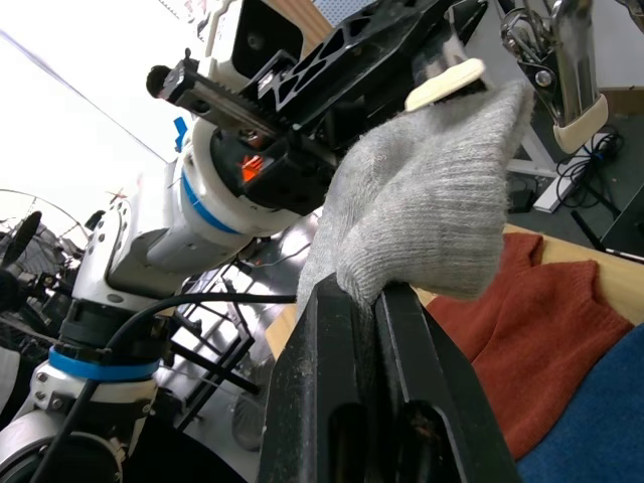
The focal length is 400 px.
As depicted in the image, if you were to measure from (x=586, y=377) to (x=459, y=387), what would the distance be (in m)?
0.243

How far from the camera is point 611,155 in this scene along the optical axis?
1.053m

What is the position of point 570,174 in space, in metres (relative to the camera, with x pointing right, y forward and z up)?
(0.670, 1.055, 0.174)

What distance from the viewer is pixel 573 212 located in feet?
3.066

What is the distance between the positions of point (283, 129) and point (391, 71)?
44mm

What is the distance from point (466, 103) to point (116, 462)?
275 millimetres

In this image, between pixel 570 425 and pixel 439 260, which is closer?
pixel 439 260

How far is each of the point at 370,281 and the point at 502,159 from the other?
3.7cm

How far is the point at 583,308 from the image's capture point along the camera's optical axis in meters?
0.270

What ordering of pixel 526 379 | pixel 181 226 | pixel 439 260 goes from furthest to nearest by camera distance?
pixel 526 379
pixel 181 226
pixel 439 260

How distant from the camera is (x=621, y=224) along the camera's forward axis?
0.885m

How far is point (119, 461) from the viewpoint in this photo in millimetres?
243

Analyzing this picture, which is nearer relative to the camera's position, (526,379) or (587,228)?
(526,379)

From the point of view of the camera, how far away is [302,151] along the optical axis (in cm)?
14.2

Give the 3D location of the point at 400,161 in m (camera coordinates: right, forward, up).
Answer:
(0.020, 0.102, 0.020)

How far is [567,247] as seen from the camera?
320 mm

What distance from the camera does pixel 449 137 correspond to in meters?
0.092

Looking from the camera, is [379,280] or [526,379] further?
[526,379]

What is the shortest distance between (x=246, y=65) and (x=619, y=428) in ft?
0.920

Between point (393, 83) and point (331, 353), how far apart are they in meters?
0.095

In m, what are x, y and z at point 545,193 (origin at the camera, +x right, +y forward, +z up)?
(0.624, 1.092, 0.126)

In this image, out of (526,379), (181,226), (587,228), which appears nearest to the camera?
(181,226)

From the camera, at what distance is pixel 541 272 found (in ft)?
1.029
